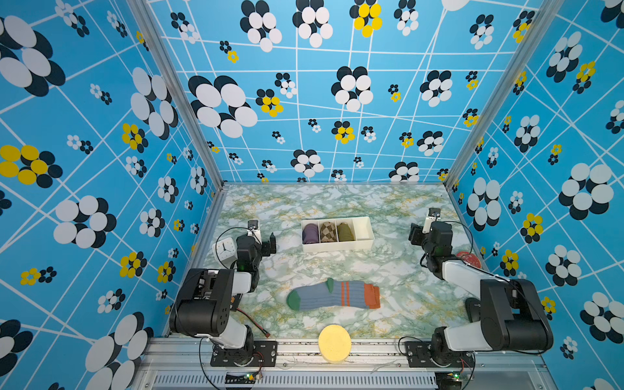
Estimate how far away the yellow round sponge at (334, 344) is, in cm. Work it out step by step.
Opposite edges: (318, 344), (351, 344)
True size ≈ 10.2 cm
Size in the image = 351 - 318 = 33 px
Focal length ≈ 240 px
Distance from the camera = focal length · true size / size in the image = 240 · 10.2 / 33 = 74.2 cm
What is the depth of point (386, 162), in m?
1.172
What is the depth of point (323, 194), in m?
1.187
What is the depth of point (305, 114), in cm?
98.9
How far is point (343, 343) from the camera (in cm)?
74.3
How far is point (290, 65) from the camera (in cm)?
85.2
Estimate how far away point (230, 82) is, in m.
0.887
